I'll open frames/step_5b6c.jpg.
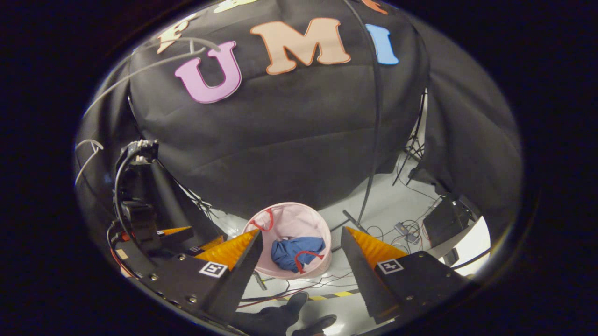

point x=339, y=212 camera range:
1.124 m
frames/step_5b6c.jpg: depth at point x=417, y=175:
1.083 m
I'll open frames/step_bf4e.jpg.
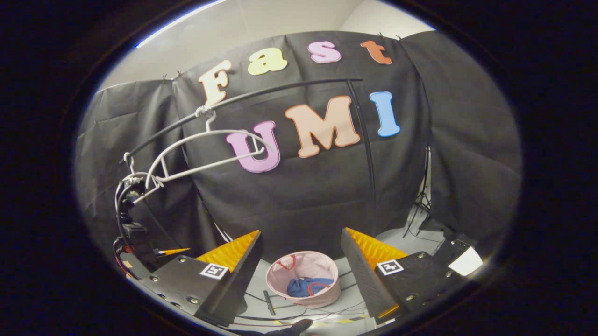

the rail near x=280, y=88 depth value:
0.355 m
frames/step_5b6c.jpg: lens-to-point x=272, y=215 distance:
0.732 m
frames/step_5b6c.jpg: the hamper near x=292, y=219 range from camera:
0.788 m
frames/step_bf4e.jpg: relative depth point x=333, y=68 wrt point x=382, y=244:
0.565 m
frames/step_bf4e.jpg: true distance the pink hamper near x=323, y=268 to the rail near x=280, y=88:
1.069 m
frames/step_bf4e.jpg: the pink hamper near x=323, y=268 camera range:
0.765 m
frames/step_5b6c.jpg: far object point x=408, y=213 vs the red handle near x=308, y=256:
point x=408, y=213
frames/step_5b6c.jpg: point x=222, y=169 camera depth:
0.699 m
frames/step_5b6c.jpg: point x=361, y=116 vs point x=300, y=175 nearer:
point x=361, y=116
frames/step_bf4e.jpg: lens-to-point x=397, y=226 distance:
1.166 m
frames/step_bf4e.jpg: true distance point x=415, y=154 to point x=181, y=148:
1.612 m
